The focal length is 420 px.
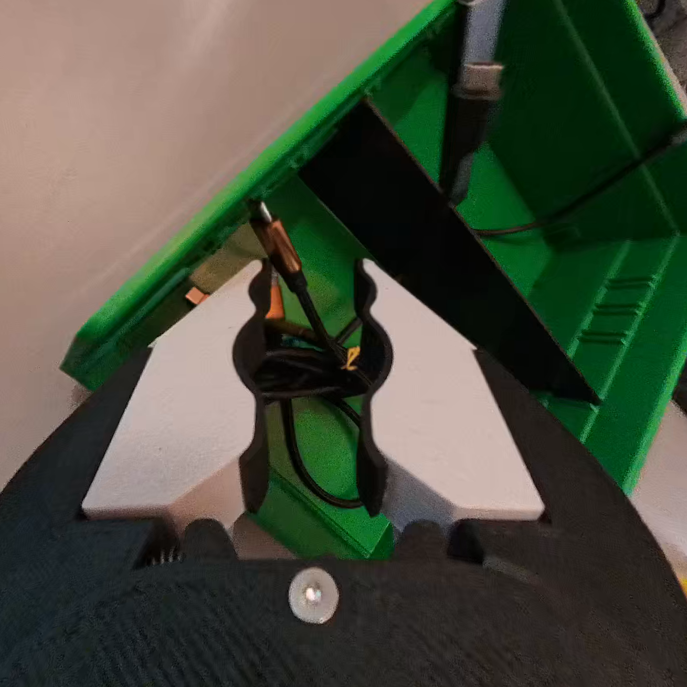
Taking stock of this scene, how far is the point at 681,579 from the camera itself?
382 mm

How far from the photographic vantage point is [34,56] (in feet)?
0.519

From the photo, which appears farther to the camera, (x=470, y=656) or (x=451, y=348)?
(x=451, y=348)

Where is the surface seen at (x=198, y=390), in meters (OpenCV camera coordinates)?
(-0.029, 0.008, 0.081)

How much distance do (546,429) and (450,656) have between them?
1.69 inches

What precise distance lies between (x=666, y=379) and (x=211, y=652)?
253 mm

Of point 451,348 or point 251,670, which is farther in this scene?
point 451,348

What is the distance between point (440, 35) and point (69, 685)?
0.329m

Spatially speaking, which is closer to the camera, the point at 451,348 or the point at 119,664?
the point at 119,664

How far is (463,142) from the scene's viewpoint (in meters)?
0.182

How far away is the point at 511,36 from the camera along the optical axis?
0.237m

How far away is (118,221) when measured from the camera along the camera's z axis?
18.1cm

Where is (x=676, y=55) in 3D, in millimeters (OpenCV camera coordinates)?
(1525, -1351, 1936)

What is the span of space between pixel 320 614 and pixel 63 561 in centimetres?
3.5

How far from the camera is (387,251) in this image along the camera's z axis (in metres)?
0.234

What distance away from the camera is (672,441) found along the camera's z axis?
0.458 meters

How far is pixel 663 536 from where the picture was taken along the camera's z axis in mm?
450
